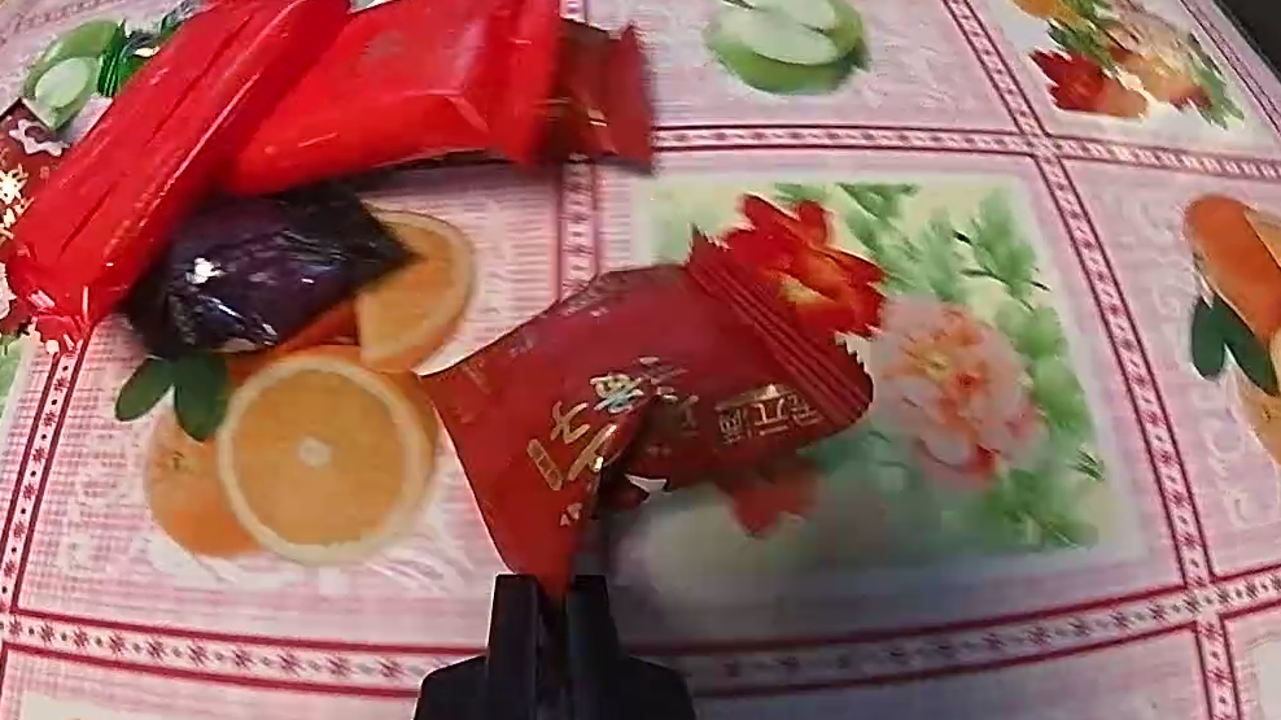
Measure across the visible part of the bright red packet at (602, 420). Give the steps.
Actual size ≈ 6.5 cm
Edges: (475, 494), (791, 311)
Size in pixels = √((791 - 475)² + (494 - 311)²) = 365 px
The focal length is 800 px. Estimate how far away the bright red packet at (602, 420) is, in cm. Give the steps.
Distance = focal length · actual size / size in pixels = 800 · 6.5 / 365 = 14.2 cm
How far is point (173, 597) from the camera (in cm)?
13.8
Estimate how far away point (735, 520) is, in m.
0.14
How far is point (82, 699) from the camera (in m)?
0.13
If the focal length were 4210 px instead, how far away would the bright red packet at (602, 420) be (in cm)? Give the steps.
Distance = focal length · actual size / size in pixels = 4210 · 6.5 / 365 = 75.0 cm
